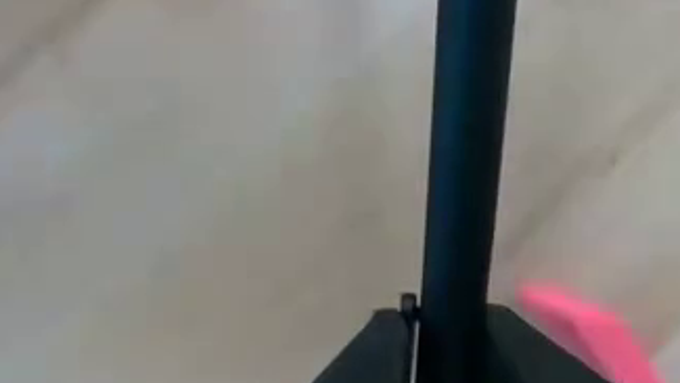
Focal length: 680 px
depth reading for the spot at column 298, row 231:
12.6 centimeters
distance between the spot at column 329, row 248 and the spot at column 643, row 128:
7.1 centimeters
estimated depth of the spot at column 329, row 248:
12.8 centimeters
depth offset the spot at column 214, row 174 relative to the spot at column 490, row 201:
3.4 centimeters
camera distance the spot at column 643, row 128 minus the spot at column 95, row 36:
2.4 centimeters
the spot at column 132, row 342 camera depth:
12.2 centimeters
